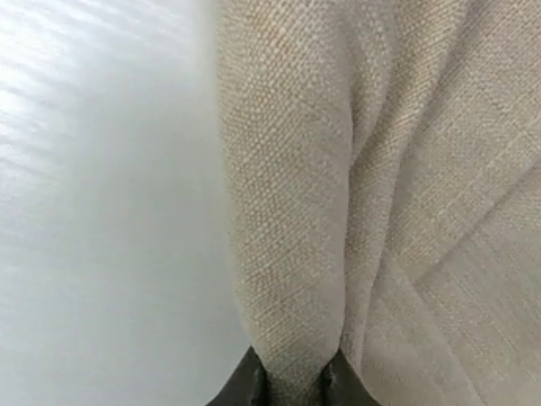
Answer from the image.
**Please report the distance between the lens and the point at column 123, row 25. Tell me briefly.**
Estimated at 0.121 m.

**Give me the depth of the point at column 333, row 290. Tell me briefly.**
Around 0.132 m.

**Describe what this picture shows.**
A close-up of folded beige woven fabric at the tips of a dark gripper, beside a smooth, shiny, pale grey surface.

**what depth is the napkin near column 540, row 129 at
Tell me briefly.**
About 0.140 m from the camera.

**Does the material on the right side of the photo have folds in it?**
Yes, it has folds.

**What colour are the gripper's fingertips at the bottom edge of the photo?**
The gripper's fingertips are dark grey or black.

